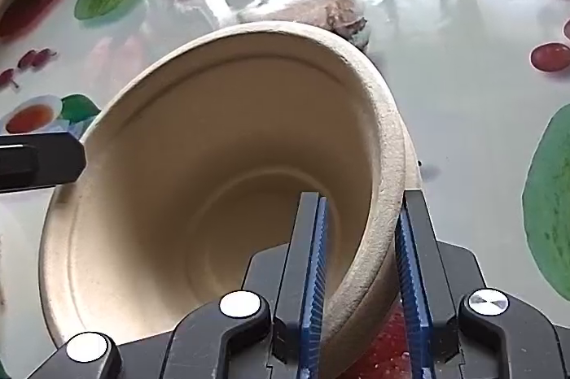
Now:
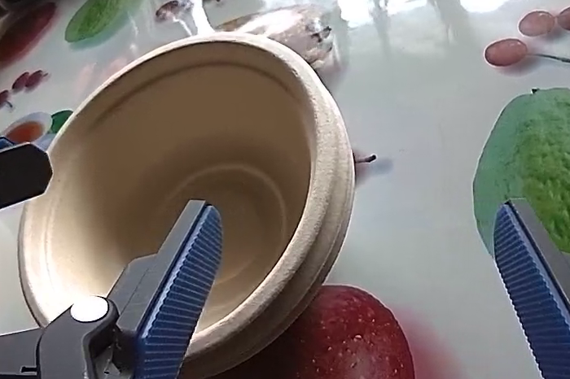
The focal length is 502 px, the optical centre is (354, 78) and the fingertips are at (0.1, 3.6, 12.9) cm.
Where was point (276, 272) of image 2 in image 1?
[352, 279]
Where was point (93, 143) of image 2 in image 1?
[131, 134]
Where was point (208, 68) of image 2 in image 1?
[260, 60]
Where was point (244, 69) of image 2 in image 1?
[299, 63]
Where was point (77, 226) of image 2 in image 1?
[106, 227]
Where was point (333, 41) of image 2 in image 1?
[369, 34]
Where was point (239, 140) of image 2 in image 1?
[289, 141]
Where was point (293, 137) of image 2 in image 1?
[350, 140]
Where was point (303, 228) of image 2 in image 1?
[373, 233]
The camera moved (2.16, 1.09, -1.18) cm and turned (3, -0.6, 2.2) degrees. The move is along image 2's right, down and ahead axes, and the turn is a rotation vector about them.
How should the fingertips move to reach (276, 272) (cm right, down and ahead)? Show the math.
Same point in image 1: (352, 279)
Lens distortion: significant, but it mostly cancels in the depth
Corrected for the turn = (352, 279) rotated by (-3, 0.6, -2.2) degrees = (366, 310)
Disparity in x = 366 - 276 = 90 px
Pixels from centre = 366 - 354 = 12 px
Depth = (focal length * move right - pixels from centre * move ahead) / disparity = (502 * 2.16 - 12 * (-1.18)) / 90 = (1084.32 - (-14.16)) / 90 = 1098.48 / 90 = 12.2 cm
Right of the camera ≈ -2.0 cm
Down from the camera ≈ 5.0 cm
From the fingertips = (right, down, depth) - fingertips = (-2.0, 5.0, 12.2) - (0.1, 3.6, 12.9) = (-2.1, 1.4, -0.7) cm
Is that point where the fingertips would close? maybe
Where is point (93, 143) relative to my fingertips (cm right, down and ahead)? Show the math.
Same point in image 1: (131, 134)
Lens distortion: significant, but it mostly cancels in the depth
Corrected for the turn = (131, 134) rotated by (-3, 0.6, -2.2) degrees = (138, 169)
Disparity in x = 138 - 93 = 45 px
Pixels from centre = 138 - 354 = -216 px
Depth = (focal length * move right - pixels from centre * move ahead) / disparity = (502 * 2.16 - (-216) * (-1.18)) / 45 = (1084.32 - 254.88) / 45 = 829.44 / 45 = 18.4 cm
Right of the camera ≈ -10.7 cm
Down from the camera ≈ 2.7 cm
From the fingertips = (right, down, depth) - fingertips = (-10.7, 2.7, 18.4) - (0.1, 3.6, 12.9) = (-10.8, -0.9, 5.5) cm
Is that point where the fingertips would close? no
